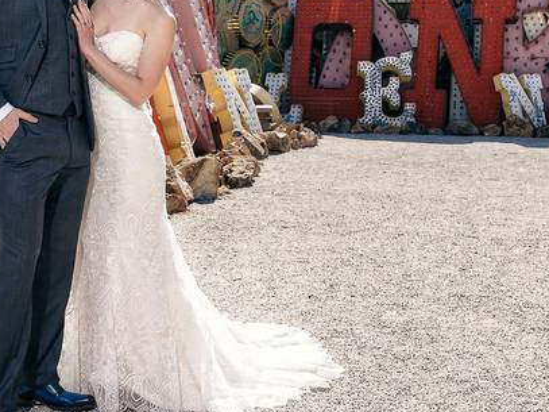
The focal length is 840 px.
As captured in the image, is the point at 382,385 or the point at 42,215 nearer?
the point at 42,215

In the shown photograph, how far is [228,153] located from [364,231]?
3.21m

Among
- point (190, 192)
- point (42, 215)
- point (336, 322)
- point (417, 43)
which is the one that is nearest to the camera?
point (42, 215)

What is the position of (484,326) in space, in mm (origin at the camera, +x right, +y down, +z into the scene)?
(981, 557, 4016)

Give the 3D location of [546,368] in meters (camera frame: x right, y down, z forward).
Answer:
(1.09, 0.65, 3.48)

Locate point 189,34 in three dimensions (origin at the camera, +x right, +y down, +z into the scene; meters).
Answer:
(-0.96, -1.93, 9.32)

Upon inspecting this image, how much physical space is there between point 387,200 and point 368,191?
545mm

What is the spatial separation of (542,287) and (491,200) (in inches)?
114

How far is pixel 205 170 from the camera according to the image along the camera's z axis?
7400 mm

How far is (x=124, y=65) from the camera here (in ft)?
9.18

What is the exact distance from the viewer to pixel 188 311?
3053mm

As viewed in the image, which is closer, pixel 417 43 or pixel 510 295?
pixel 510 295

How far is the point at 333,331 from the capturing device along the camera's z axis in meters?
3.92

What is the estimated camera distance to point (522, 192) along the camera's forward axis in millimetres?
7988

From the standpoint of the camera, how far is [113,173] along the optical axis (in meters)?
2.88

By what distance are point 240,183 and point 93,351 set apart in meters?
5.07

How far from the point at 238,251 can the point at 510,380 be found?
2460mm

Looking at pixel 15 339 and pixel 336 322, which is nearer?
pixel 15 339

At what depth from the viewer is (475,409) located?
304cm

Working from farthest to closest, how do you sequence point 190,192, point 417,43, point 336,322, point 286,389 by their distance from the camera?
point 417,43 > point 190,192 > point 336,322 > point 286,389

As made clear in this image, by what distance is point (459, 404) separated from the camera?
3088mm

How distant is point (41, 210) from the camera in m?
2.59

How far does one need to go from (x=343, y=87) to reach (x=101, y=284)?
39.5ft
